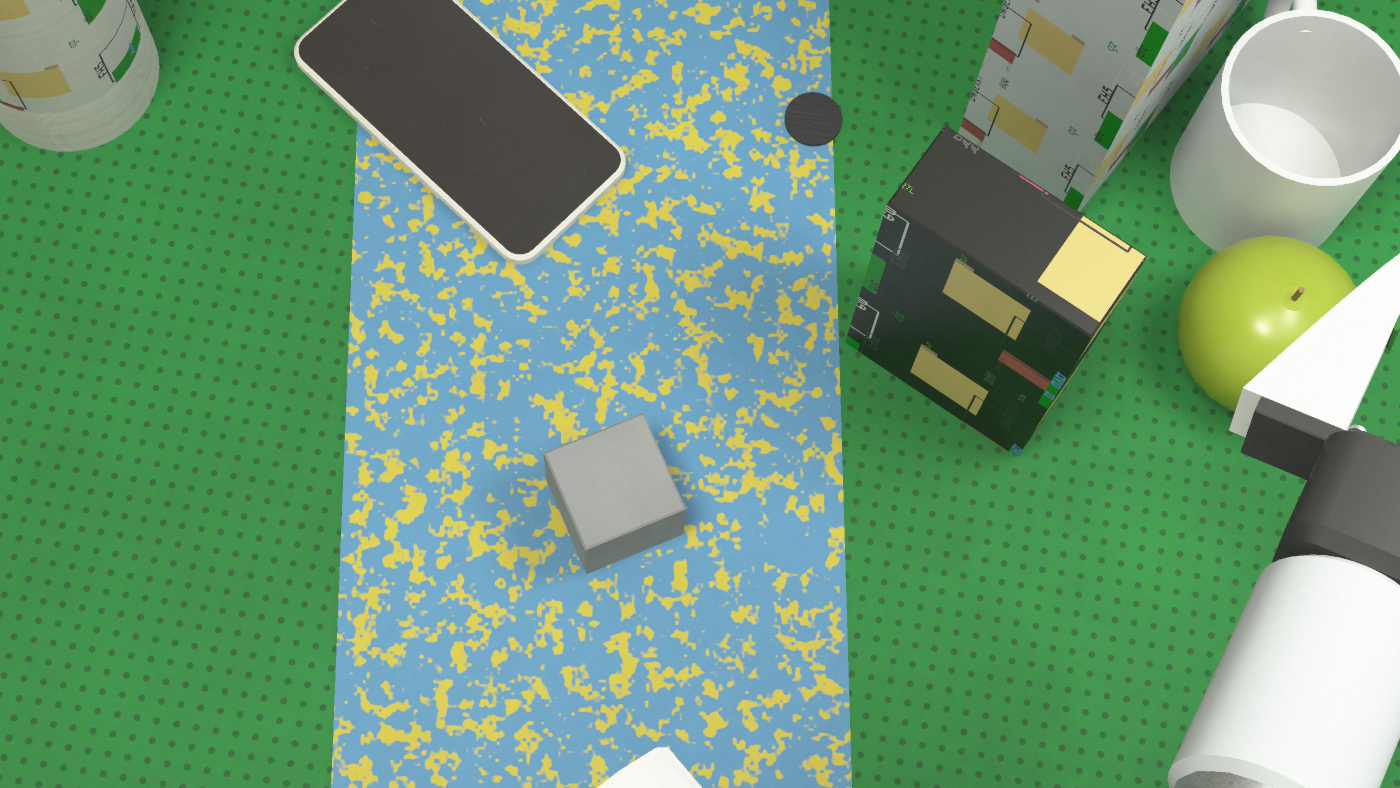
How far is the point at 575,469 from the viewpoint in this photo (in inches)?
35.49

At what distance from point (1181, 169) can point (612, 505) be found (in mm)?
291

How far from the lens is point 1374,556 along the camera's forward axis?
2.022 feet

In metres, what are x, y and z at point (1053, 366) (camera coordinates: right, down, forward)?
(0.132, -0.010, 0.849)

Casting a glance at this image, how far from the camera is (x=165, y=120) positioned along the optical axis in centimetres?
98.8

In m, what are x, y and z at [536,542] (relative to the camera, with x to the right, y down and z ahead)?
(-0.068, 0.061, 0.936)

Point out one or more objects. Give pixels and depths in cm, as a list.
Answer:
- phone [464,117]: 98.4 cm
- box [986,290]: 82.9 cm

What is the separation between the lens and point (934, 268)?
841 millimetres

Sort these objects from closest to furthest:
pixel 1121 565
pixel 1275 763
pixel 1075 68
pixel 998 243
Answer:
pixel 1275 763 → pixel 998 243 → pixel 1075 68 → pixel 1121 565

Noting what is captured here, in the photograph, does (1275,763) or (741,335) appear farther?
(741,335)

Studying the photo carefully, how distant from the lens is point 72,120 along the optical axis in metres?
0.954

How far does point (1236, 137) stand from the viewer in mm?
907

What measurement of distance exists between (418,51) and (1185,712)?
43.2 centimetres

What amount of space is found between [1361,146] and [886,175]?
0.665 feet

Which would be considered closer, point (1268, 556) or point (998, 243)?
point (998, 243)

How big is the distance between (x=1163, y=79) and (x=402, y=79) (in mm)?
325

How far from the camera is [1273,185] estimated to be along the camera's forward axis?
91.2cm

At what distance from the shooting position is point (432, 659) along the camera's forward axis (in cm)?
92.0
